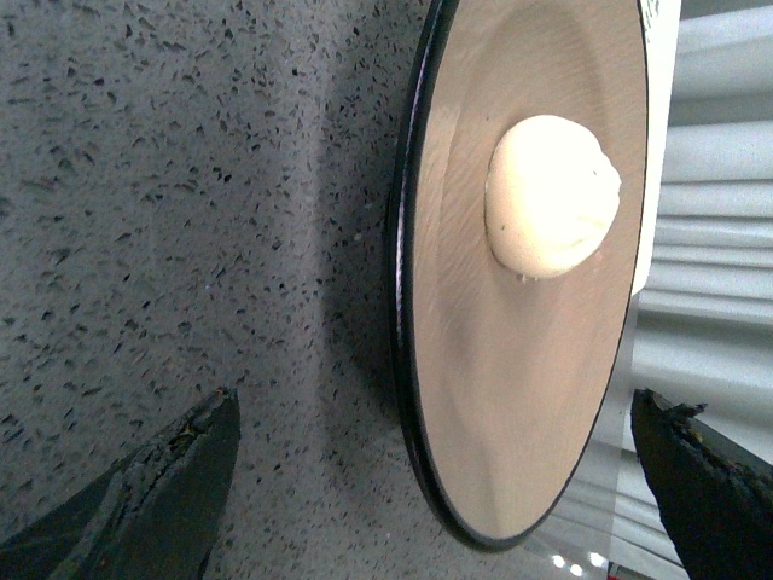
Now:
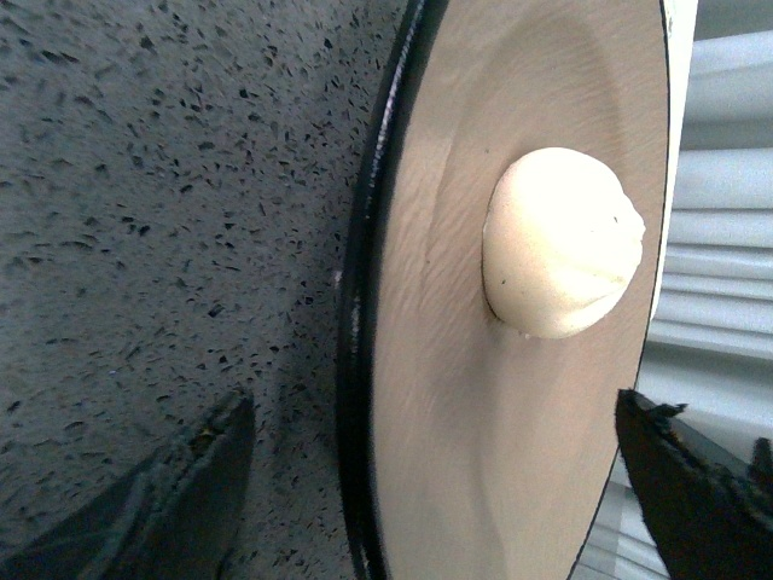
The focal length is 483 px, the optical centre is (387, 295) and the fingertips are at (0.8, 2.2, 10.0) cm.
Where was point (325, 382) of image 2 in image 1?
[357, 313]
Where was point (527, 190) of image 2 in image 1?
[521, 151]
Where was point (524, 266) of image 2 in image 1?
[520, 213]
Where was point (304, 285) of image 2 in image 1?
[341, 230]
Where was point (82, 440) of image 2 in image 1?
[189, 337]
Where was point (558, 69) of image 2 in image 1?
[547, 48]
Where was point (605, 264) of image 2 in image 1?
[587, 210]
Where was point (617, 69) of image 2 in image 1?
[599, 47]
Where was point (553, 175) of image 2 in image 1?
[544, 139]
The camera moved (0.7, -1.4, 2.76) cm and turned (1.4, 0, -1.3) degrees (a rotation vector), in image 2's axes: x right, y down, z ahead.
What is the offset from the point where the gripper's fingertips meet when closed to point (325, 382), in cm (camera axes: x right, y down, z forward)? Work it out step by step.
In image 1: (357, 313)
Lens distortion: small
Corrected for the turn = (357, 313) rotated by (-1.4, 0, 1.3) degrees = (356, 324)
Disparity in y = 324 − 382 = -58 px
Pixels from centre = 324 − 295 = 29 px
Depth = (focal length × move down − pixels from centre × move ahead) / disparity = (483 × (-1.4) − 29 × 2.76) / (-58) = (-676.2 − 80.04) / (-58) = -756.24 / (-58) = 13.0 cm
Right of the camera = (x − centre x) × depth / focal length = (325 − 387) × 13.0 / 483 = -1.7 cm
Down from the camera = (y − centre y) × depth / focal length = (382 − 295) × 13.0 / 483 = 2.3 cm
From the fingertips = (right, down, depth) − fingertips = (-1.7, 2.3, 13.0) − (0.8, 2.2, 10.0) = (-2.5, 0.1, 3.0) cm
If I closed now, would that point be between the fingertips? no
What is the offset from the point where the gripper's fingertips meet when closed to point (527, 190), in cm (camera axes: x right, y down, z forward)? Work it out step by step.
In image 1: (521, 151)
Lens distortion: small
Corrected for the turn = (521, 151) rotated by (-1.4, 0, 1.3) degrees = (523, 167)
Disparity in y = 167 − 190 = -23 px
Pixels from centre = 167 − 295 = -128 px
Depth = (focal length × move down − pixels from centre × move ahead) / disparity = (483 × (-1.4) − (-128) × 2.76) / (-23) = (-676.2 − (-353.28)) / (-23) = -322.92 / (-23) = 14.0 cm
Right of the camera = (x − centre x) × depth / focal length = (527 − 387) × 14.0 / 483 = 4.1 cm
Down from the camera = (y − centre y) × depth / focal length = (190 − 295) × 14.0 / 483 = -3.0 cm
From the fingertips = (right, down, depth) − fingertips = (4.1, -3.0, 14.0) − (0.8, 2.2, 10.0) = (3.3, -5.2, 4.0) cm
If I closed now, would that point be between the fingertips? no
